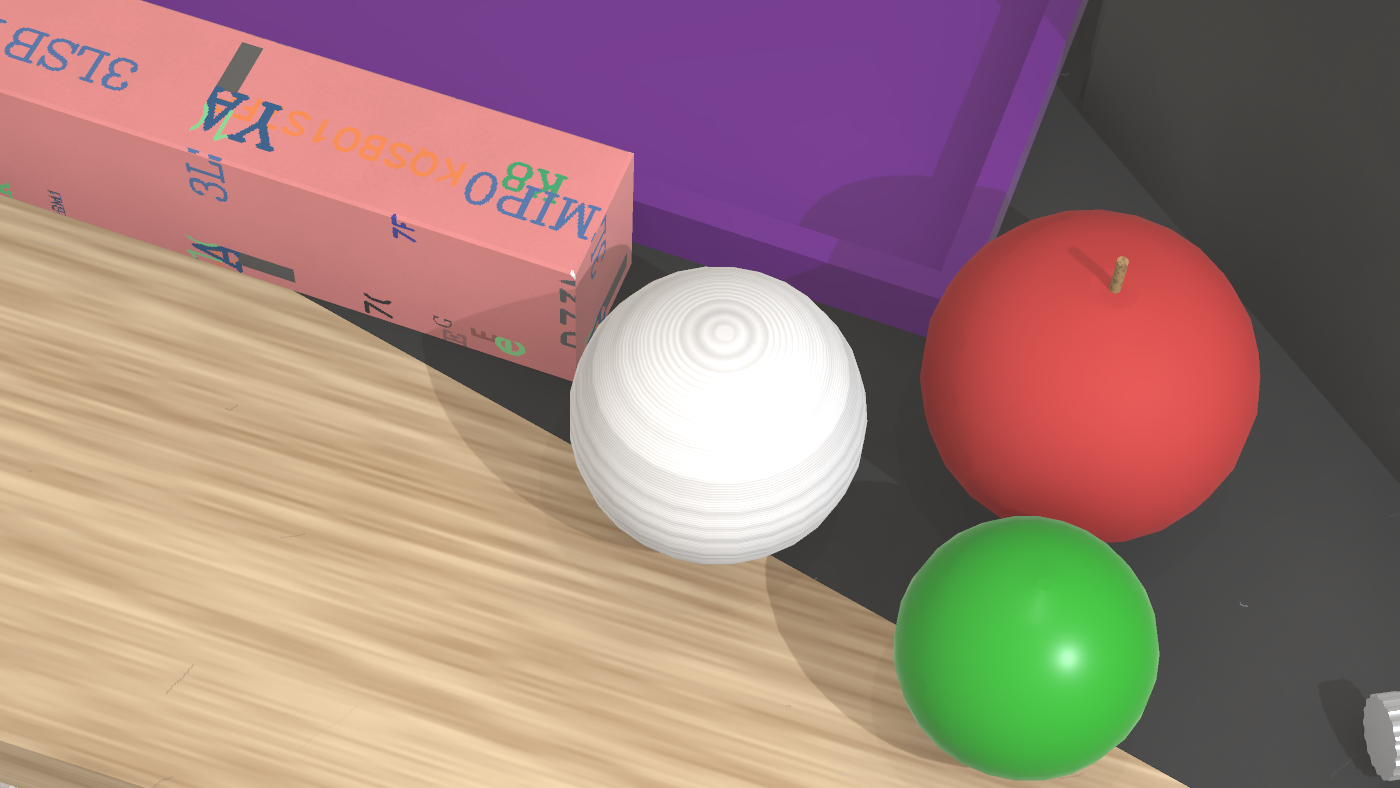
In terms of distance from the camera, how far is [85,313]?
64.2cm

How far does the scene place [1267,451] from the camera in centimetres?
63.3

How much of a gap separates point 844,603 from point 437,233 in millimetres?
126

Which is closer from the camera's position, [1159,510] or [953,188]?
[1159,510]

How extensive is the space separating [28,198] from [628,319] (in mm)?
174

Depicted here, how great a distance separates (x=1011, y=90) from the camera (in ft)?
2.25

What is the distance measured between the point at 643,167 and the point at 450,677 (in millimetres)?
148

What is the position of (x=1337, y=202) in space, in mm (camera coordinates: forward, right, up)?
(600, 145, 43)

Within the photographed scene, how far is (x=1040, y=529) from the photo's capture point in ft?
1.83

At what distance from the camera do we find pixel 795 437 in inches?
22.22

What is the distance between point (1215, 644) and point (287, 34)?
28.3cm

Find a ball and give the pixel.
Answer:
(717, 415)

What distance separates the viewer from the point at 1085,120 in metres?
0.69

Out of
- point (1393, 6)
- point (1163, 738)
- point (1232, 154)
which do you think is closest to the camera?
point (1393, 6)

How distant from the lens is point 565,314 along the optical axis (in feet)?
2.01

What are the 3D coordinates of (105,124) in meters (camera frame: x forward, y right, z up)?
(0.616, -0.138, 0.063)

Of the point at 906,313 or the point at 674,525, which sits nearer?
the point at 674,525

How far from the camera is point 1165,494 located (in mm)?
576
